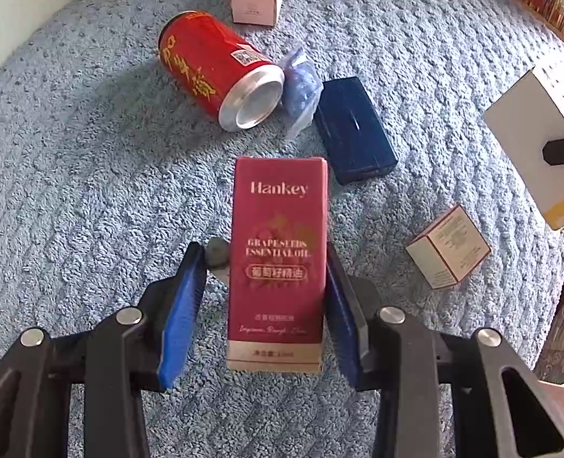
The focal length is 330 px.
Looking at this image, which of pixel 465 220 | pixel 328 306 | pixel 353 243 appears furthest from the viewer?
pixel 353 243

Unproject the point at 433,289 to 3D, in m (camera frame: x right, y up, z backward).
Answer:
(0.115, -0.049, -0.235)

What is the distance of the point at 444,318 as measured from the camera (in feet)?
0.741

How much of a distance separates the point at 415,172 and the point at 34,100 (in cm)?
39.4

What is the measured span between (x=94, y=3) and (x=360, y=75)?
0.365 metres

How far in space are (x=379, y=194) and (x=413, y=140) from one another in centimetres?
6.5

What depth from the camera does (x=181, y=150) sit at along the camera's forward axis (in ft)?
0.848

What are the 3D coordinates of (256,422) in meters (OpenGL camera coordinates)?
(-0.015, -0.134, -0.201)

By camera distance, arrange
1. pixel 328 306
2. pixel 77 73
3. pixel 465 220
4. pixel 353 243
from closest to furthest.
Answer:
pixel 328 306 → pixel 465 220 → pixel 353 243 → pixel 77 73

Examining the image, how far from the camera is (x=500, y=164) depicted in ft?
0.876

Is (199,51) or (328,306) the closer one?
(328,306)

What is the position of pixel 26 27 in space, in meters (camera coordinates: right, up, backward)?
(-0.340, 0.252, -0.279)

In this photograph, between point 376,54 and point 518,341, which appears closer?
point 518,341

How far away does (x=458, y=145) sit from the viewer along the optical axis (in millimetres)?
268

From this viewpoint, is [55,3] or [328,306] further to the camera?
[55,3]

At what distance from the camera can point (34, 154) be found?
251mm

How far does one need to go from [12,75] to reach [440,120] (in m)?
0.495

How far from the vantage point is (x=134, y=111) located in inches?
10.66

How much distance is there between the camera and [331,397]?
207mm

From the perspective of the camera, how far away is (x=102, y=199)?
0.242 meters

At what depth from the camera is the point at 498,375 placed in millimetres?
58

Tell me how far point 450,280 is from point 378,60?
0.225 metres

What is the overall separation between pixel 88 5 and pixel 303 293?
472mm
